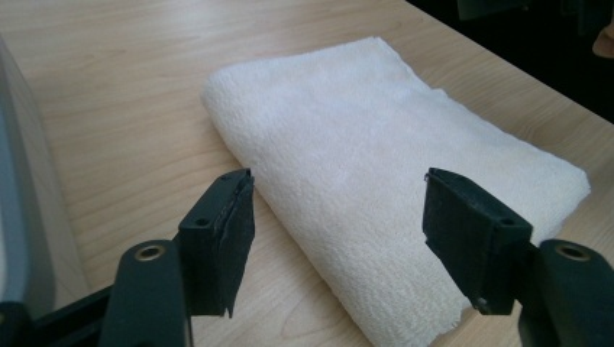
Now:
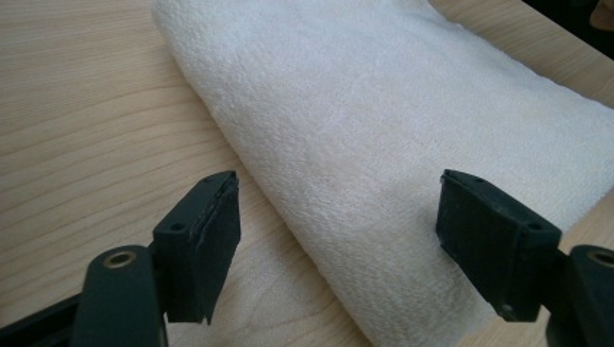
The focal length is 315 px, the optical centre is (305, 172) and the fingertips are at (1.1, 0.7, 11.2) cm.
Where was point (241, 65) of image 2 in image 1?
[271, 140]
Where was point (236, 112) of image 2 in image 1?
[268, 174]
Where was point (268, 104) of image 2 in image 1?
[292, 169]
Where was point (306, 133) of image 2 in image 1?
[320, 191]
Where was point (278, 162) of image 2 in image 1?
[301, 212]
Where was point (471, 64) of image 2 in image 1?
[447, 127]
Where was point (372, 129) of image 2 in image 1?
[368, 185]
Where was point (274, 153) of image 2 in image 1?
[297, 205]
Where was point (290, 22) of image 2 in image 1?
[305, 102]
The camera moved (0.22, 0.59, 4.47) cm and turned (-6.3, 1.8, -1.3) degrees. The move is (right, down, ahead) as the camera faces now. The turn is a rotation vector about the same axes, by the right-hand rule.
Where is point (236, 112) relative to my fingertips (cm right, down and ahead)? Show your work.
Same point in image 1: (268, 174)
Lens distortion: small
With the camera's turn undone = (268, 174) rotated by (6.3, -1.8, 1.3) degrees = (258, 138)
Shift in y = 138 - 112 = 26 px
Pixels from centre = 138 - 172 = -34 px
Depth = (focal length * move down - pixels from centre * move ahead) / shift = (315 * 0.59 - (-34) * 4.47) / 26 = (185.85 - (-151.98)) / 26 = 337.83 / 26 = 13.0 cm
Right of the camera = (x - centre x) * depth / focal length = (236 - 305) * 13.0 / 315 = -2.8 cm
Down from the camera = (y - centre y) * depth / focal length = (112 - 172) * 13.0 / 315 = -2.5 cm
Offset = (right, down, depth) - fingertips = (-2.8, -2.5, 13.0) - (1.1, 0.7, 11.2) = (-3.9, -3.2, 1.8) cm
Would closing now pinch that exact spot? no
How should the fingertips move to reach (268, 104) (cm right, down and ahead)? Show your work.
Same point in image 1: (292, 169)
Lens distortion: small
With the camera's turn undone = (292, 169) rotated by (6.3, -1.8, 1.3) degrees = (282, 134)
Shift in y = 134 - 104 = 30 px
Pixels from centre = 134 - 172 = -38 px
Depth = (focal length * move down - pixels from centre * move ahead) / shift = (315 * 0.59 - (-38) * 4.47) / 30 = (185.85 - (-169.86)) / 30 = 355.71 / 30 = 11.9 cm
Right of the camera = (x - centre x) * depth / focal length = (268 - 305) * 11.9 / 315 = -1.4 cm
Down from the camera = (y - centre y) * depth / focal length = (104 - 172) * 11.9 / 315 = -2.6 cm
Offset = (right, down, depth) - fingertips = (-1.4, -2.6, 11.9) - (1.1, 0.7, 11.2) = (-2.5, -3.3, 0.7) cm
Would closing now pinch that exact spot? no
